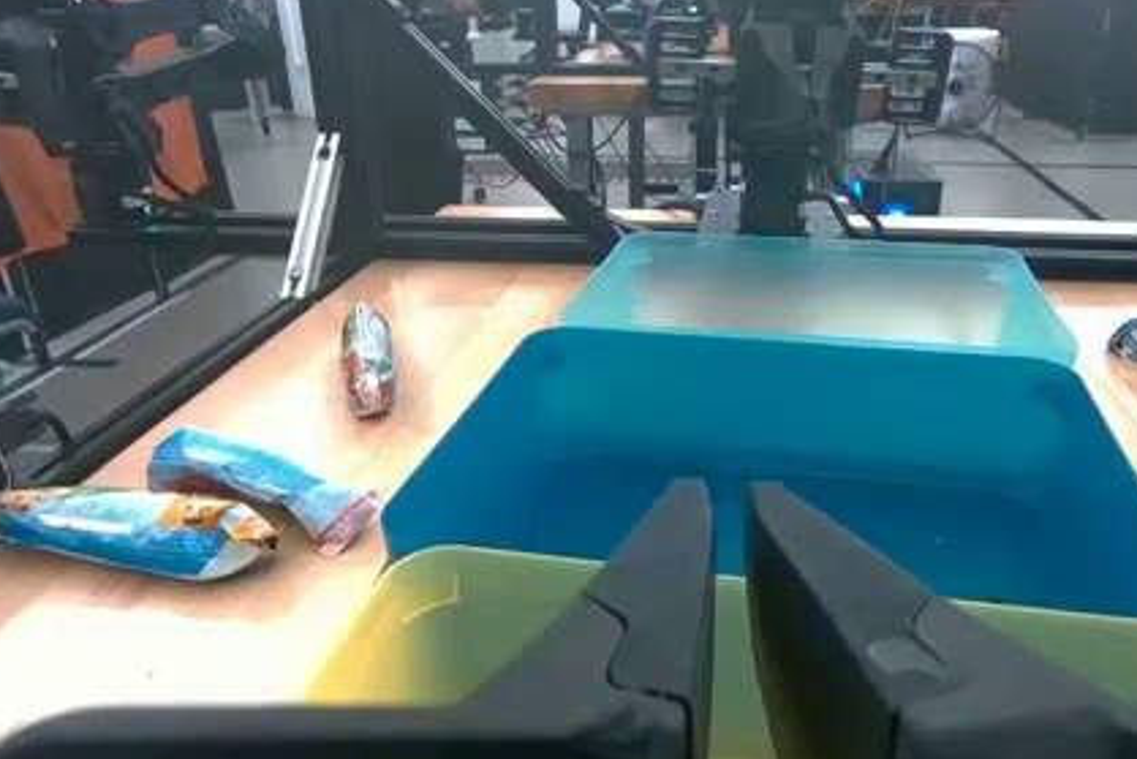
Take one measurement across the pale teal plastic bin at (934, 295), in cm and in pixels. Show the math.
Physical size ≈ 25.5 cm
Edge pixels: (594, 272), (1050, 307)
Size in the image = √((1050 - 594)² + (307 - 272)²) = 457 px
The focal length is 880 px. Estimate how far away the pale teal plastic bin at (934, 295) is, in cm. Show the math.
Depth = focal length · physical size / size in the image = 880 · 25.5 / 457 = 49.1 cm
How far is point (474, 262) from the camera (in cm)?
77.1
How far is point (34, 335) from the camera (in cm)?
179.0
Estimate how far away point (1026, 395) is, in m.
0.40
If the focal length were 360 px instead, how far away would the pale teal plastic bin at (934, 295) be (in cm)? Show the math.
Depth = focal length · physical size / size in the image = 360 · 25.5 / 457 = 20.1 cm
